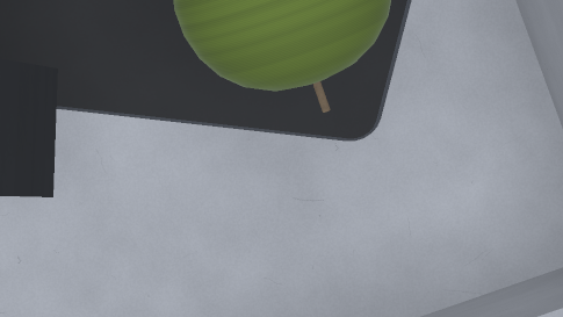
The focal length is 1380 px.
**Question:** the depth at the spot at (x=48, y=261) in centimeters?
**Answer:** The camera is 52.0cm from the spot at (x=48, y=261).

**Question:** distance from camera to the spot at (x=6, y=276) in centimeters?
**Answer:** Its depth is about 52.1cm.

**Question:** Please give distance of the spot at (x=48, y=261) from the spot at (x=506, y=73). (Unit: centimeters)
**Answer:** About 18.4cm.

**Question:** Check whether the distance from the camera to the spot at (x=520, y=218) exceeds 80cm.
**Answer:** Nope

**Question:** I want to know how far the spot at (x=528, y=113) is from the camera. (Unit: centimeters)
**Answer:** Around 49.9cm.

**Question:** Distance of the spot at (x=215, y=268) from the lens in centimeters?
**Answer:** 51.1cm, roughly.

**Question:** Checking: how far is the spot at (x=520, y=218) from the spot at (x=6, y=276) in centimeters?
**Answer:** The distance is about 19.3cm.

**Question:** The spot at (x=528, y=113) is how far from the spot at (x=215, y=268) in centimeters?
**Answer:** I get 12.9cm.

